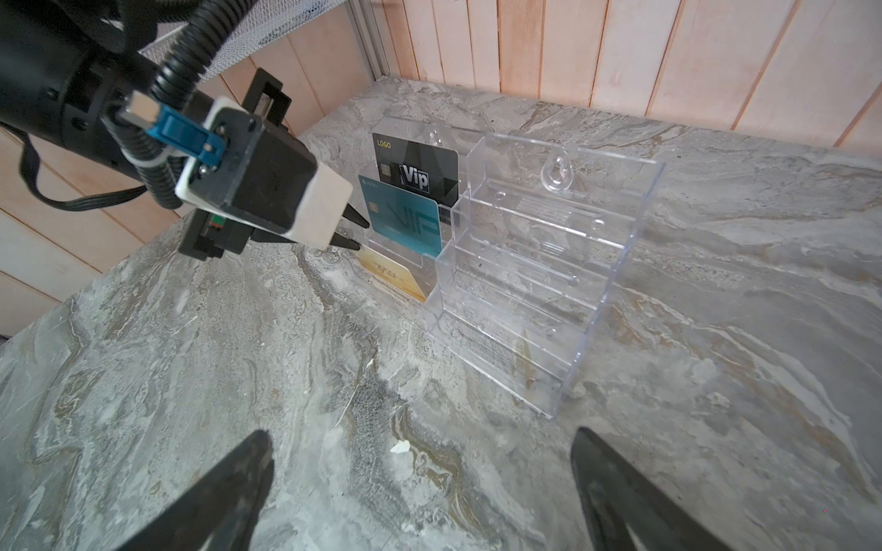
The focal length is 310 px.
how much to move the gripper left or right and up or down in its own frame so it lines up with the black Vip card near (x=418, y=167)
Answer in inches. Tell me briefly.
Move 0.1 inches right and 1.9 inches up.

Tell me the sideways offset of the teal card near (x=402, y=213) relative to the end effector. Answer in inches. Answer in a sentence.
Measured sideways from the fingers, the position of the teal card near (x=402, y=213) is 0.4 inches left.

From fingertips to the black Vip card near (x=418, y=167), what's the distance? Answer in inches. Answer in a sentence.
The black Vip card near (x=418, y=167) lies roughly 7.3 inches from the fingertips.

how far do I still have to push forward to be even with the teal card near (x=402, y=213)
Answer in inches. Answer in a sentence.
Ignoring sideways offset, the teal card near (x=402, y=213) is ahead of the fingertips along the gripper's axis by 6.9 inches.

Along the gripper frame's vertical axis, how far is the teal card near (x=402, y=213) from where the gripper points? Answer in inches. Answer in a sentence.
In the eye-in-hand camera, the up/down gap between the gripper's aim and the teal card near (x=402, y=213) is 0.6 inches up.

